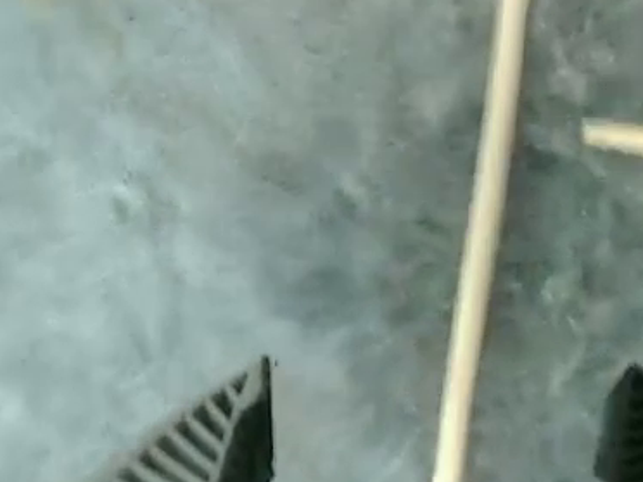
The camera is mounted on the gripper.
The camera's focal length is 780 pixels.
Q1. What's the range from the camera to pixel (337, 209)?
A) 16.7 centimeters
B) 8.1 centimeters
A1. A

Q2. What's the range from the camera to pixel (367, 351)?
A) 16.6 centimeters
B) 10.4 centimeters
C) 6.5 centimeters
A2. A

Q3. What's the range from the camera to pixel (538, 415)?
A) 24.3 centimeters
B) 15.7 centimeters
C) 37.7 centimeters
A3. B

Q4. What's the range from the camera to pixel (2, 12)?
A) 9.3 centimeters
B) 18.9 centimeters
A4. B

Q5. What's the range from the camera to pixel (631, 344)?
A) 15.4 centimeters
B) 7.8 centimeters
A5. A

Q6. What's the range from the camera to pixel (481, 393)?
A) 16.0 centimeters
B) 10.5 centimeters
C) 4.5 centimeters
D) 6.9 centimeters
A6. A

